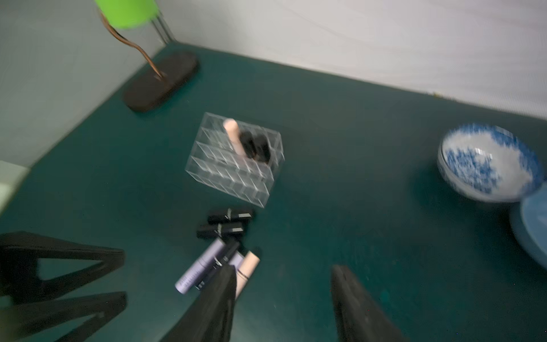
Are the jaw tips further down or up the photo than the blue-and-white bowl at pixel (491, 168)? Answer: down
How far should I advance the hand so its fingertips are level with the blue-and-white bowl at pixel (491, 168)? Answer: around 20.7 centimetres
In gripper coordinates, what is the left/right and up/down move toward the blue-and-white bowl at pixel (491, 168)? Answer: right 32.9 centimetres; down 4.8 centimetres
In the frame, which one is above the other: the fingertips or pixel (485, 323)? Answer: the fingertips
